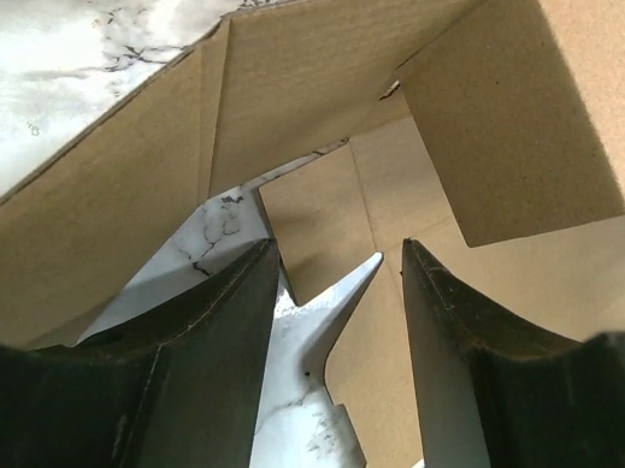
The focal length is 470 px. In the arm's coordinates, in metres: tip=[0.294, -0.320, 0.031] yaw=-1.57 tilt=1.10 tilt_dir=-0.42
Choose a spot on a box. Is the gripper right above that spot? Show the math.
Box: at (567, 78)
Going straight down, the gripper lands at: (309, 251)
Gap right in the image ~ -0.003 m
Gap up in the image ~ 0.035 m
Image right, in the arm's axes = (cos(yaw), sin(yaw)) = (cos(-1.57), sin(-1.57)) = (0.001, -1.000)
Image up, in the arm's axes = (-sin(yaw), cos(yaw)) = (1.000, 0.001)
Move = gap right * image right + gap up * image up = -0.003 * (0.001, -1.000) + 0.035 * (1.000, 0.001) = (0.035, 0.003) m
Goal = tip + move = (0.294, -0.320) + (0.035, 0.003) = (0.329, -0.317) m
Distance to move = sqrt(0.035**2 + 0.003**2) = 0.035 m
Lined up (within 0.02 m)? 0.035 >= 0.02, so no
